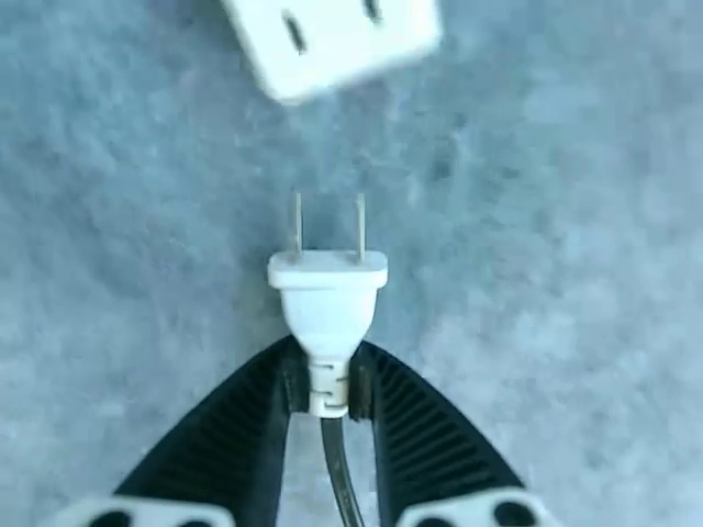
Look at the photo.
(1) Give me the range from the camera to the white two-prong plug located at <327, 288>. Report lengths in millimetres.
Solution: 108 mm
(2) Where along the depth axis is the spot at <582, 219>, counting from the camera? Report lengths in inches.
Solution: 5.2 in
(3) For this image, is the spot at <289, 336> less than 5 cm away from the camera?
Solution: No
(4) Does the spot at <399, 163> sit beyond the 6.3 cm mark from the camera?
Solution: Yes
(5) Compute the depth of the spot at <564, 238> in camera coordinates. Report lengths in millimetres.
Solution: 134 mm
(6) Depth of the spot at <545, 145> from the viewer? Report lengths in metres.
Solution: 0.125 m
